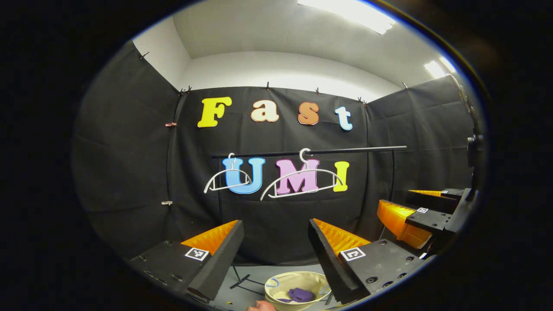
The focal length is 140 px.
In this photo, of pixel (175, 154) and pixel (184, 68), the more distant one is pixel (184, 68).
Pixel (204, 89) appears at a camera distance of 1.052 m.
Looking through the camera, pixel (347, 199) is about 1.118 m away.
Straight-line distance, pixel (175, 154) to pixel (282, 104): 1.069 m.
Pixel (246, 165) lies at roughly 1.053 m from the camera.
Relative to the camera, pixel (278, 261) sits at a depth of 0.949 m.
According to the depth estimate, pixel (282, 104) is 1.150 m from the camera.
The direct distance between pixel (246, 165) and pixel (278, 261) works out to 1.074 m.
